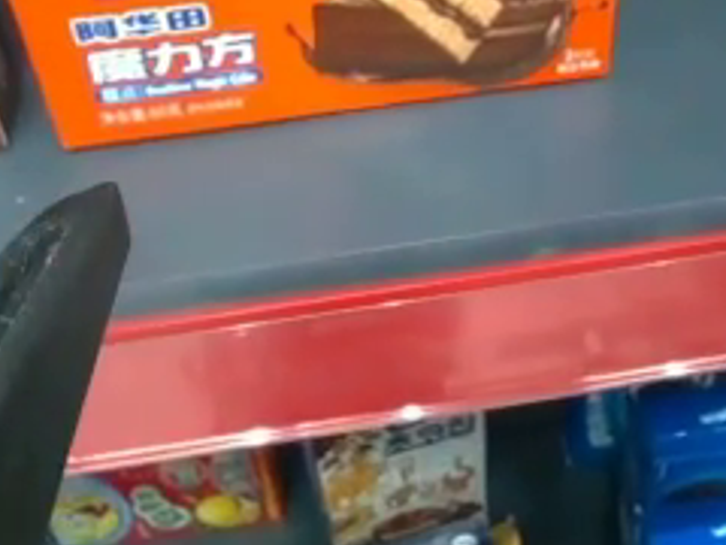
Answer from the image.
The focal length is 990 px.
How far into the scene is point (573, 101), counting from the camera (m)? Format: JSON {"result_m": 0.32}
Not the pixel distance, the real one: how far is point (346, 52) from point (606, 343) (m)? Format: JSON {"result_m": 0.12}
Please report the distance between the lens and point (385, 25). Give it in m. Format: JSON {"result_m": 0.30}
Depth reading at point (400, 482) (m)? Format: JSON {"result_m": 0.60}
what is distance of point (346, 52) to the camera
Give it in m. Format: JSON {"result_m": 0.30}
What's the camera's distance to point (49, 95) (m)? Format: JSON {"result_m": 0.30}
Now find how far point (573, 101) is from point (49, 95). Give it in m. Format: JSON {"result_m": 0.16}
